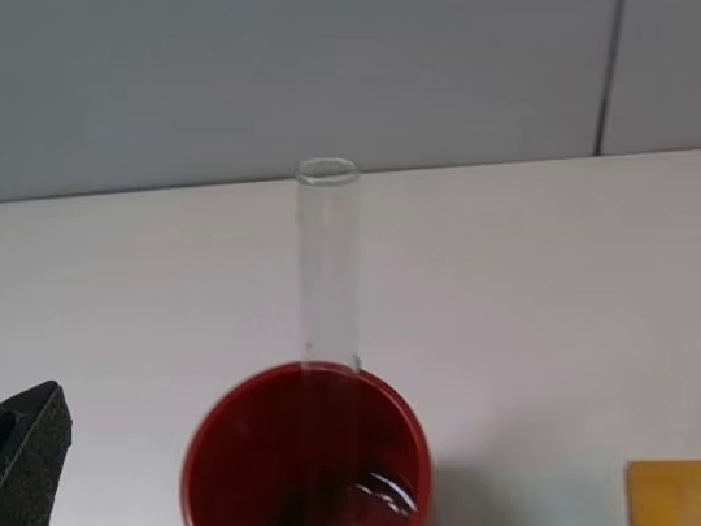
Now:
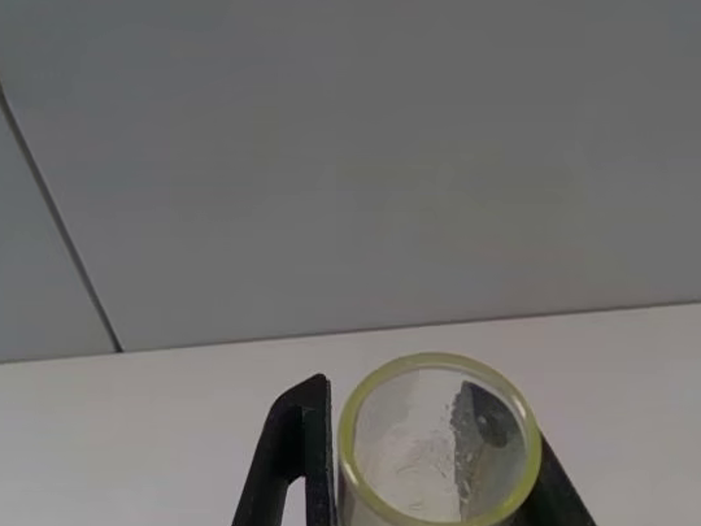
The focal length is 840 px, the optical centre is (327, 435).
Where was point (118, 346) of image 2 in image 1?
[599, 148]
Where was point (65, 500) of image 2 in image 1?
[562, 303]
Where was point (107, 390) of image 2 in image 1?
[589, 195]
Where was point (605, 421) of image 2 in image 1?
out of view
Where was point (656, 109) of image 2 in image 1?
out of view
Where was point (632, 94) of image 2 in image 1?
out of view
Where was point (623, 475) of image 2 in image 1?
out of view
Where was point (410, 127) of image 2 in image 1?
out of view
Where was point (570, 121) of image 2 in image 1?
out of view
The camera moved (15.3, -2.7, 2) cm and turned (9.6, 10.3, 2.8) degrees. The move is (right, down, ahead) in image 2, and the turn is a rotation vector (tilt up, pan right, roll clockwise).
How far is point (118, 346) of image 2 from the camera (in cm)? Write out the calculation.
In image 1: (599, 148)
Lens distortion: small
With the camera's turn undone = (599, 148) rotated by (-9.6, -10.3, -2.8) degrees = (422, 298)
Disparity in x = 422 - 118 = 304 px
Pixels from centre = 422 - 327 = 95 px
Depth = (focal length * move right - pixels from centre * move ahead) / disparity = (840 * 15.3 - 95 * 2) / 304 = (12852 - 190) / 304 = 12662 / 304 = 41.7 cm
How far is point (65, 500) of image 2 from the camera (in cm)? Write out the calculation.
In image 1: (562, 303)
Lens distortion: small
With the camera's turn undone = (562, 303) rotated by (-9.6, -10.3, -2.8) degrees = (400, 440)
Disparity in x = 400 - 65 = 335 px
Pixels from centre = 400 - 327 = 73 px
Depth = (focal length * move right - pixels from centre * move ahead) / disparity = (840 * 15.3 - 73 * 2) / 335 = (12852 - 146) / 335 = 12706 / 335 = 37.9 cm
